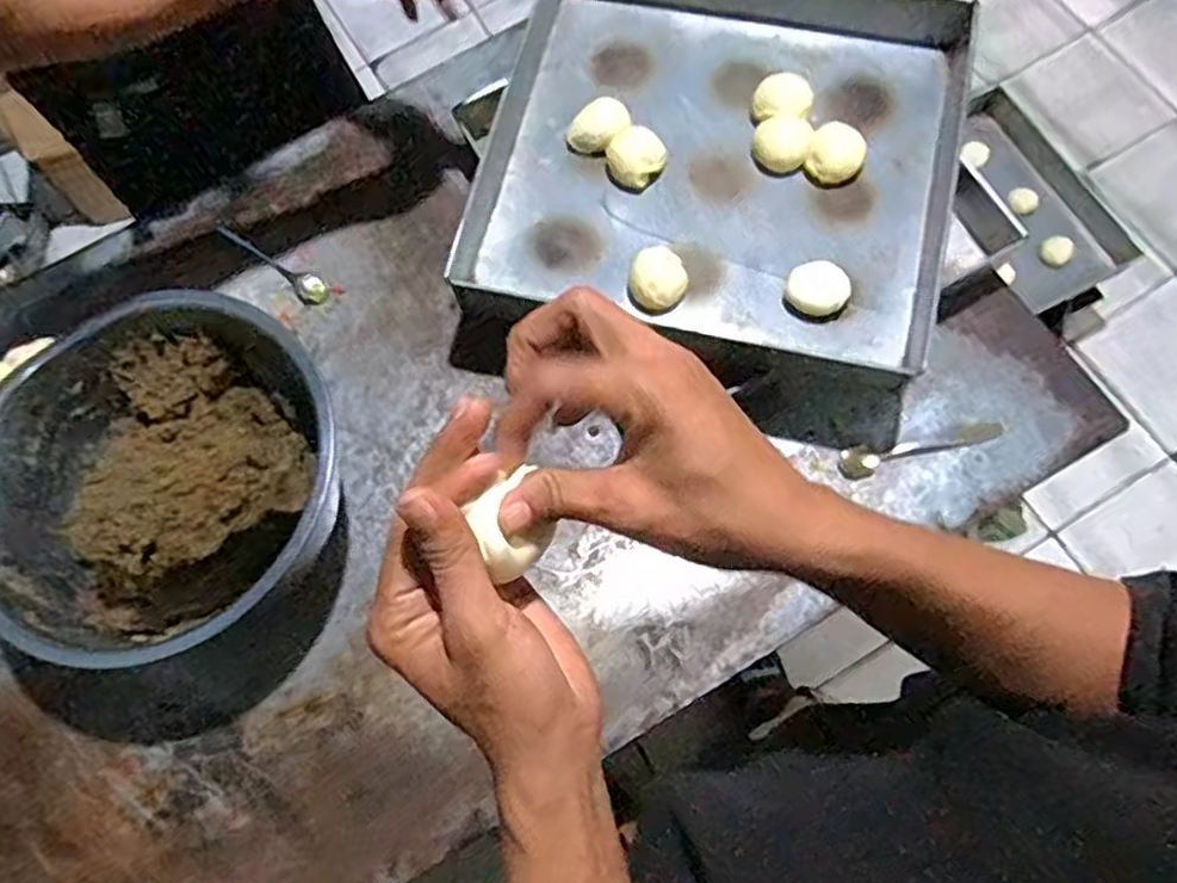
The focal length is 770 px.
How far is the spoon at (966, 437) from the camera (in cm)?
77.4
